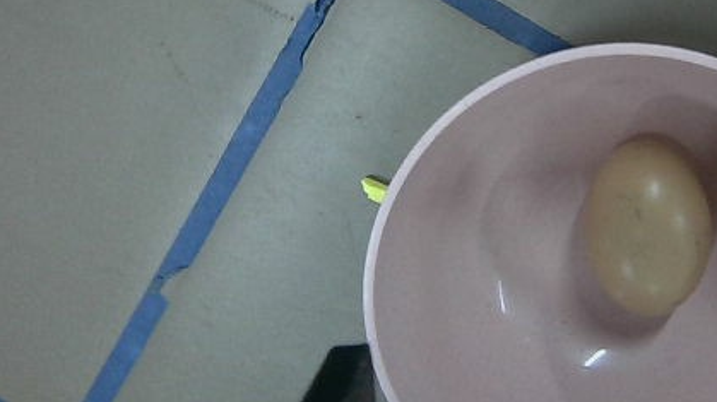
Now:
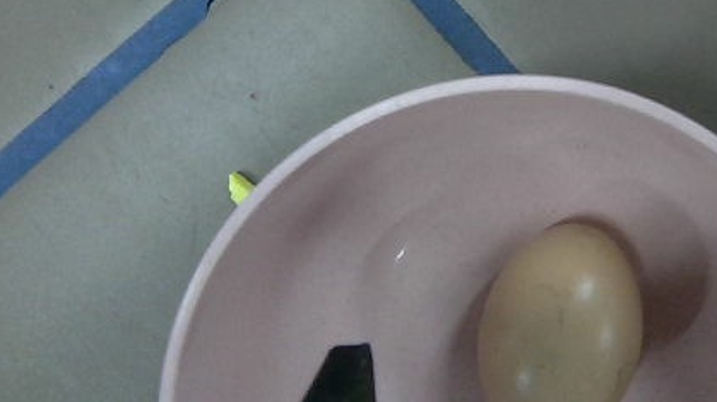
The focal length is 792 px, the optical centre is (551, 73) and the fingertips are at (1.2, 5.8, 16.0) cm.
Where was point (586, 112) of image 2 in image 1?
[616, 60]
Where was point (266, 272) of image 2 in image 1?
[413, 246]
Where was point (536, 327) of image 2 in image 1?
[623, 229]
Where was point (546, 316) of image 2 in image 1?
[628, 219]
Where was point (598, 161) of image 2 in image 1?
[636, 89]
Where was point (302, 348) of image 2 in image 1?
[456, 292]
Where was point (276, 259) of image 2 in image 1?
[417, 234]
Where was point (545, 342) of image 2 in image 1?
[634, 238]
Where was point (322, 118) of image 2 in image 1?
[415, 118]
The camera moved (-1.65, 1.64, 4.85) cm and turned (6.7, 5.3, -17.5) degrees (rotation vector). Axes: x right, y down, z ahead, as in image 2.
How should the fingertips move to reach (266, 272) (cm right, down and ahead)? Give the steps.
In image 1: (413, 246)
Lens distortion: small
Without the rotation = (413, 246) rotated by (-6.7, -5.3, 17.5) degrees = (269, 286)
Shift in y = 286 - 272 = 14 px
Pixels from centre = 286 - 73 = 213 px
Depth = (focal length * move down - pixels from centre * move ahead) / shift = (792 * 1.64 - 213 * 4.85) / 14 = (1298.88 - 1033.05) / 14 = 265.83 / 14 = 19.0 cm
Right of the camera = (x - centre x) * depth / focal length = (266 - 551) * 19.0 / 792 = -6.8 cm
Down from the camera = (y - centre y) * depth / focal length = (272 - 73) * 19.0 / 792 = 4.8 cm
Offset = (right, down, depth) - fingertips = (-6.8, 4.8, 19.0) - (1.2, 5.8, 16.0) = (-8.0, -1.0, 3.0) cm
Between the fingers? no
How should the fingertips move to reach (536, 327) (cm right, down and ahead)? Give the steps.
In image 1: (623, 229)
Lens distortion: small
Without the rotation = (623, 229) rotated by (-6.7, -5.3, 17.5) degrees = (486, 330)
Shift in x = 486 - 536 = -50 px
Pixels from centre = 486 - 551 = -65 px
Depth = (focal length * move right - pixels from centre * move ahead) / shift = (792 * (-1.65) - (-65) * 4.85) / (-50) = (-1306.8 - (-315.25)) / (-50) = -991.55 / (-50) = 19.8 cm
Right of the camera = (x - centre x) * depth / focal length = (536 - 551) * 19.8 / 792 = -0.4 cm
Down from the camera = (y - centre y) * depth / focal length = (327 - 73) * 19.8 / 792 = 6.3 cm
Offset = (right, down, depth) - fingertips = (-0.4, 6.3, 19.8) - (1.2, 5.8, 16.0) = (-1.6, 0.5, 3.8) cm
Between the fingers? no
